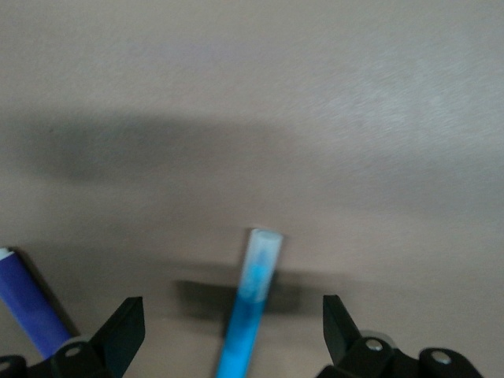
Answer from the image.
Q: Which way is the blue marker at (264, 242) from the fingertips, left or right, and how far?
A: right by 1.6 cm
